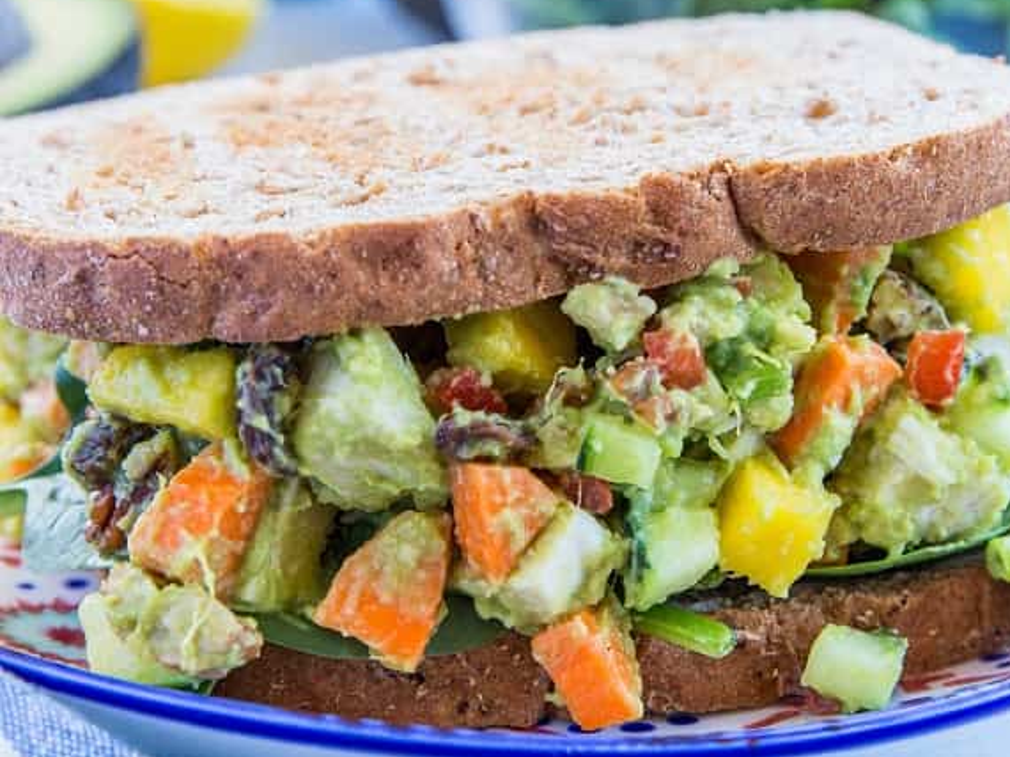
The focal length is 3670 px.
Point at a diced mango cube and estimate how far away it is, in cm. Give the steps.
Location: (169, 387)
Edge pixels: (94, 376), (234, 398)
Size in pixels = sqrt((234 - 94)**2 + (398 - 376)**2) = 142 px
Actual size ~ 1.7 cm
Depth = focal length * actual size / size in pixels = 3670 * 1.7 / 142 = 43.9 cm
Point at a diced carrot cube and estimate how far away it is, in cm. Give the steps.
Location: (201, 522)
Edge pixels: (158, 577), (247, 467)
Size in pixels = sqrt((247 - 158)**2 + (577 - 467)**2) = 141 px
Actual size ~ 1.7 cm
Depth = focal length * actual size / size in pixels = 3670 * 1.7 / 141 = 44.2 cm
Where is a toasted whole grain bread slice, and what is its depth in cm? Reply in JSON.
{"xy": [667, 671], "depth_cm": 45.0}
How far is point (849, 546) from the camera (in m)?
0.468
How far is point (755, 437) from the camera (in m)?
0.452
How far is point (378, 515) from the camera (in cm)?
44.7
